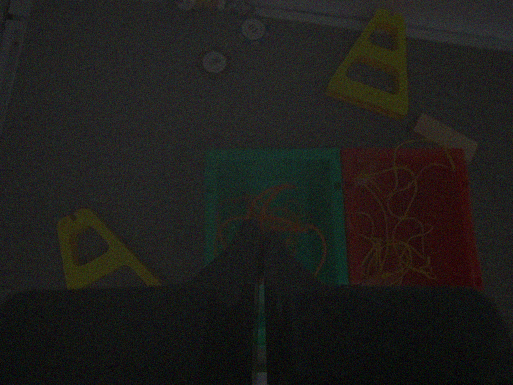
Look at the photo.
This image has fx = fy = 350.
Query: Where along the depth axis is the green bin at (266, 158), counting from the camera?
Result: 0.304 m
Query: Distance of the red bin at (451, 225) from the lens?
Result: 0.323 m
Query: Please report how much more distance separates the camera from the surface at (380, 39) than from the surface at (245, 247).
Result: 0.301 m
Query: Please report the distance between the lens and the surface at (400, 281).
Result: 0.346 m
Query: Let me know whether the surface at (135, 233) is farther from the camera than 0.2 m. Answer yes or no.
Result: yes
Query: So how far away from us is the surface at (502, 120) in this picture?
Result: 0.408 m
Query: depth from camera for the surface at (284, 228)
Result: 0.359 m
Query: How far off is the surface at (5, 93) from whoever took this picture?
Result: 0.389 m
